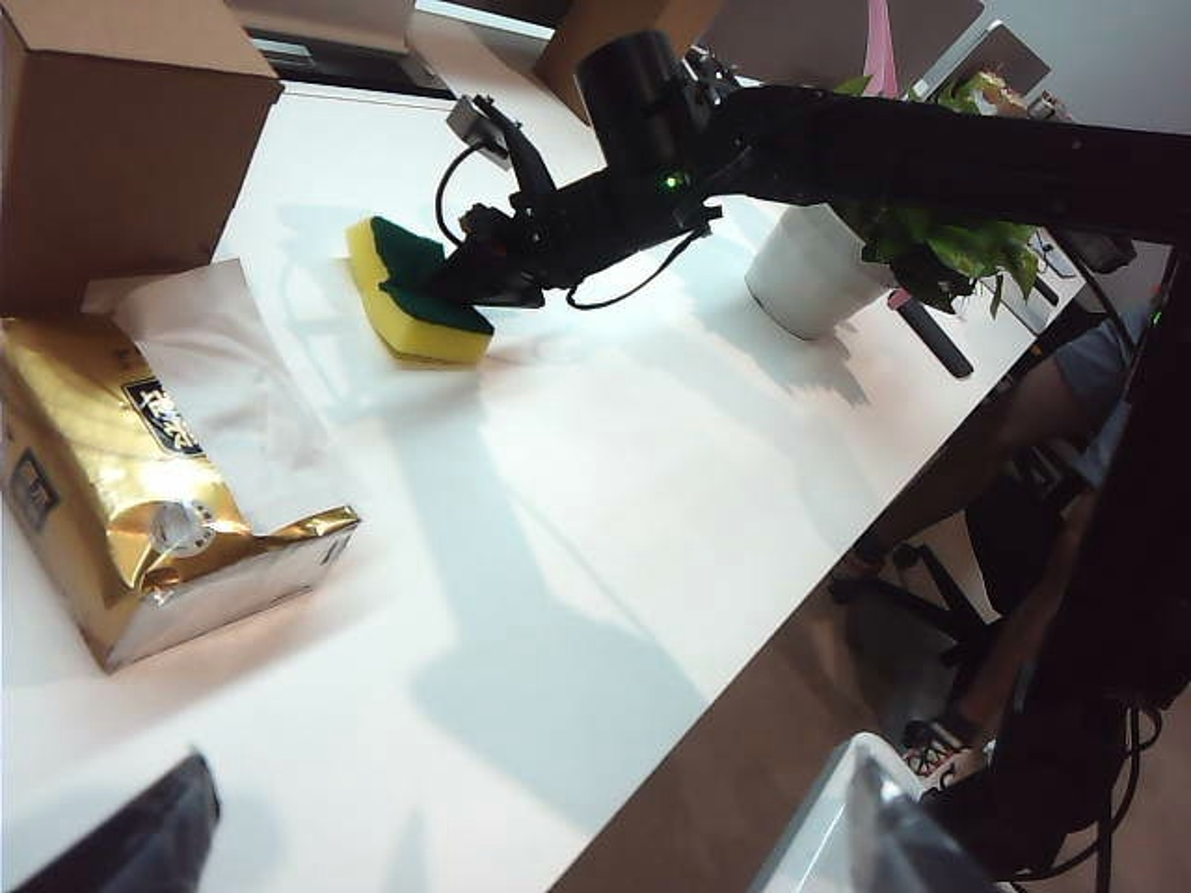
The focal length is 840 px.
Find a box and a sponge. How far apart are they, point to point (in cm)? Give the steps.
Box: pixel (134, 101), depth ≈ 29.9 cm
Sponge: pixel (423, 326), depth ≈ 53.0 cm
Difference in the image plane ≈ 6.7 cm
Depth difference = 53.0 - 29.9 = 23.1 cm
Total distance = sqrt(difference in the image plane^2 + depth difference^2) = sqrt(6.7^2 + 23.1^2) = 24.1 cm
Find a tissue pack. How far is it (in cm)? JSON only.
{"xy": [134, 525], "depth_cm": 31.1}
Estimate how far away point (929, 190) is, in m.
0.429
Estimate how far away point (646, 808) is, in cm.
146.7
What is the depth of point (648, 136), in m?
0.496
